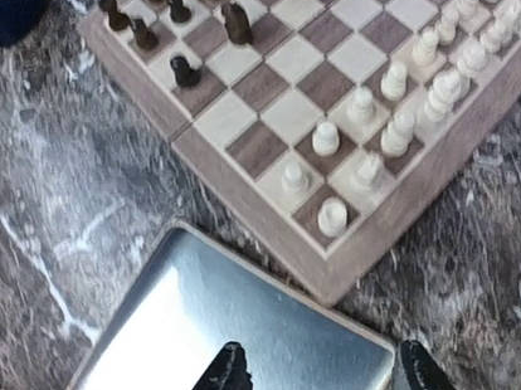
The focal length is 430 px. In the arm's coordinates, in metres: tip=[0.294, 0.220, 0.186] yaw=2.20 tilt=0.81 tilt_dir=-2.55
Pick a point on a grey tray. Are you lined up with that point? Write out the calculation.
Grey tray: pixel (320, 369)
Spot straight below the gripper: (313, 324)
Gap right in the image ≈ 0.004 m
Gap up in the image ≈ -0.029 m
Image right, in the arm's axes = (cos(yaw), sin(yaw)) = (cos(2.20), sin(2.20)) = (-0.589, 0.808)
Image up, in the arm's axes = (-sin(yaw), cos(yaw)) = (-0.808, -0.589)
Move = gap right × image right + gap up × image up = 0.004 × (-0.589, 0.808) + (-0.029) × (-0.808, -0.589) = (0.021, 0.020) m
New position = tip + move = (0.294, 0.220) + (0.021, 0.020) = (0.315, 0.240) m
Distance to move = √(0.021² + 0.020²) = 0.029 m
Lined up (within 0.02 m)? 0.029 ≥ 0.02, so no
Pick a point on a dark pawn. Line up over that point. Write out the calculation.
Dark pawn: pixel (118, 22)
Spot straight below the gripper: (313, 324)
Gap right in the image ≈ -0.146 m
Gap up in the image ≈ 0.202 m
Image right, in the arm's axes = (cos(yaw), sin(yaw)) = (cos(2.20), sin(2.20)) = (-0.589, 0.808)
Image up, in the arm's axes = (-sin(yaw), cos(yaw)) = (-0.808, -0.589)
Move = gap right × image right + gap up × image up = -0.146 × (-0.589, 0.808) + 0.202 × (-0.808, -0.589) = (-0.077, -0.237) m
New position = tip + move = (0.294, 0.220) + (-0.077, -0.237) = (0.217, -0.017) m
Distance to move = √((-0.077)² + (-0.237)²) = 0.249 m
Already lined up (within 0.02 m)? 0.249 ≥ 0.02, so no
